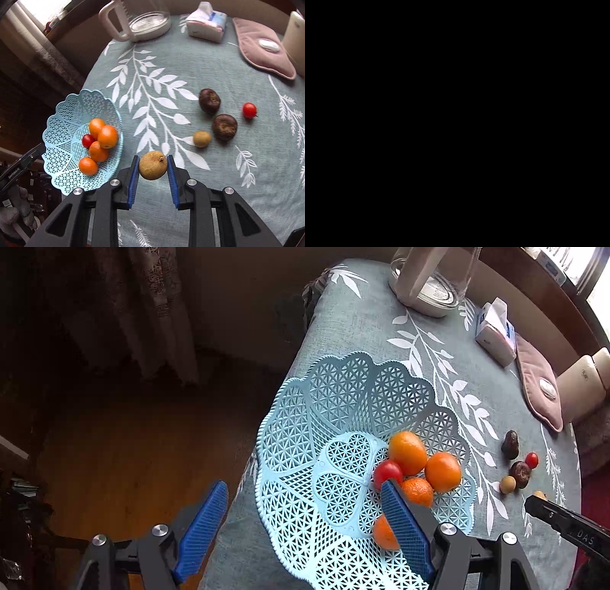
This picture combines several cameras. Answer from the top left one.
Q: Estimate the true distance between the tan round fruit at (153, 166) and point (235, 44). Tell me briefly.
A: Estimated: 34.3 cm.
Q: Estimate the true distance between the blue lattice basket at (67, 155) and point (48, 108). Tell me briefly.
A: Estimated: 158.8 cm.
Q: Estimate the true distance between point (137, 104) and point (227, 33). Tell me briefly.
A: Estimated: 33.0 cm.
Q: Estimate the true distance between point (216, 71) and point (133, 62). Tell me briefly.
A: Estimated: 19.5 cm.
